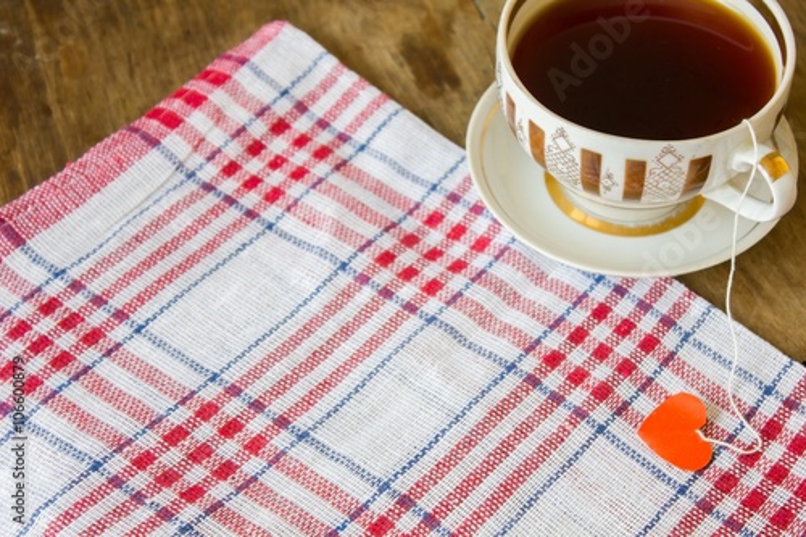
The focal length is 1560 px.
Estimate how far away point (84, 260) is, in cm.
62.4
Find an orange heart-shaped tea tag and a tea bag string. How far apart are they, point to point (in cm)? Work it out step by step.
Orange heart-shaped tea tag: at (679, 432), depth ≈ 57.3 cm
Tea bag string: at (731, 310), depth ≈ 61.0 cm
Gap across the image ≈ 5.1 cm
Depth gap = 61.0 − 57.3 = 3.7 cm
Distance = √(gap across the image² + depth gap²) = √(5.1² + 3.7²) = 6.3 cm
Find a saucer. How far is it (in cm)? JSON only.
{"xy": [582, 241], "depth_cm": 61.8}
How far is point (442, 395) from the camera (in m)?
0.587
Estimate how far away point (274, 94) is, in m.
0.679
